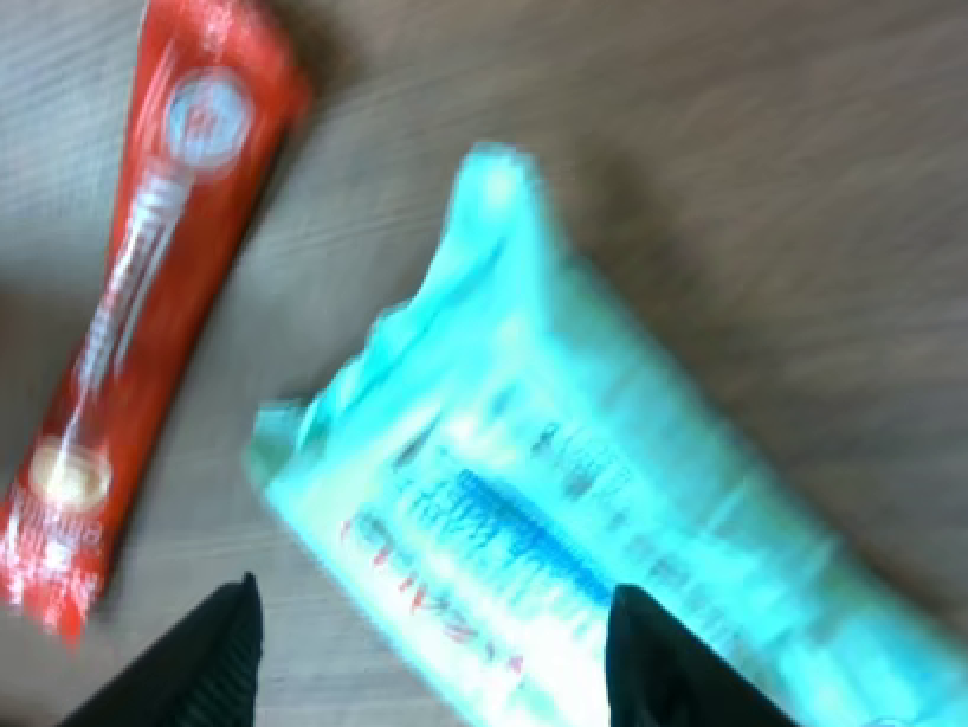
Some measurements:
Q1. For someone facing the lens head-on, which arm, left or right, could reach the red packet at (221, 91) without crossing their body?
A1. Right

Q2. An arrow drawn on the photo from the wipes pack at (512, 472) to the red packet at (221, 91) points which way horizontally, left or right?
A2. Left

